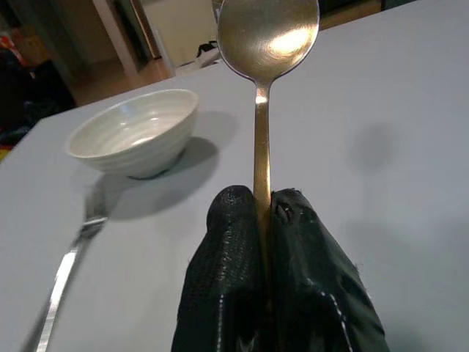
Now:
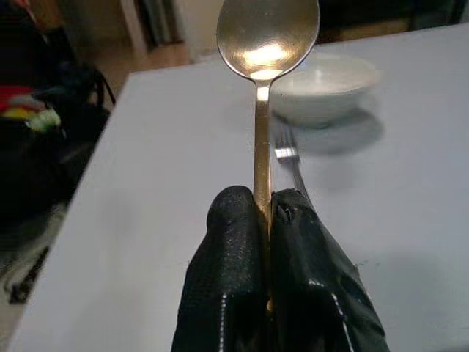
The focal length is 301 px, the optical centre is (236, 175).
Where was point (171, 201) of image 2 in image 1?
out of view
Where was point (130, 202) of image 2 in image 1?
out of view
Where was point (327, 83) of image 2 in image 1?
[163, 120]
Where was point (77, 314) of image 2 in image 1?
out of view
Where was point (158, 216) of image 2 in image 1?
out of view
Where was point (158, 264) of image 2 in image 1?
out of view
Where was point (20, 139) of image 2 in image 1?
out of view
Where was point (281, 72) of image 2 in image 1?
moved
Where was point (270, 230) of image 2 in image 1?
on the gripper
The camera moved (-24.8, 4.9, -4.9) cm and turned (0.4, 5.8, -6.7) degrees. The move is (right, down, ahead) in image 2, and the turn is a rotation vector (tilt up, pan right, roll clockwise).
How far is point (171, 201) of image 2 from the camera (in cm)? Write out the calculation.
Match in image 1: out of view, so can't triangulate
Estimated depth: about 30.7 cm
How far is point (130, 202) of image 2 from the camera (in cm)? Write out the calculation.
Match in image 1: out of view, so can't triangulate
Estimated depth: about 31.2 cm
